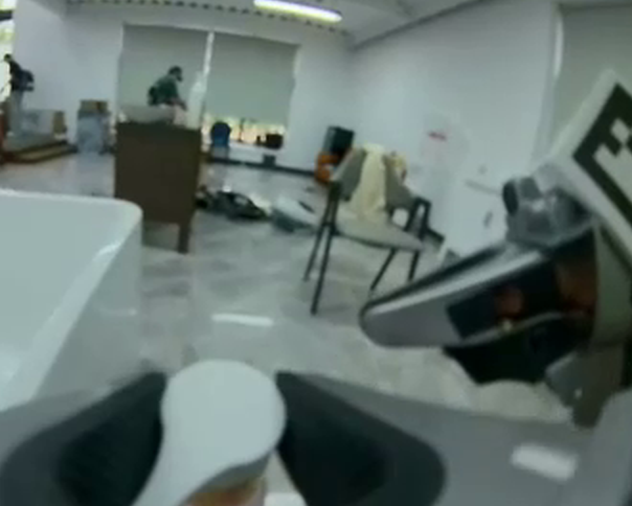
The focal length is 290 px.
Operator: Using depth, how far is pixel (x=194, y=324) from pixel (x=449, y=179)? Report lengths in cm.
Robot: Somewhere around 306 cm.
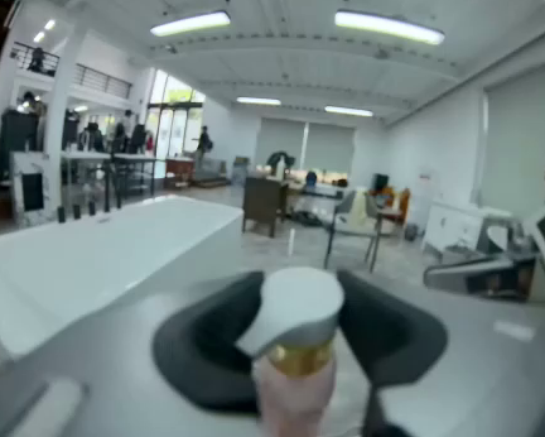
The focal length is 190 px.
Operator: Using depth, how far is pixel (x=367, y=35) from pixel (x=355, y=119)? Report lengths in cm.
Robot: Somewhere around 345 cm.
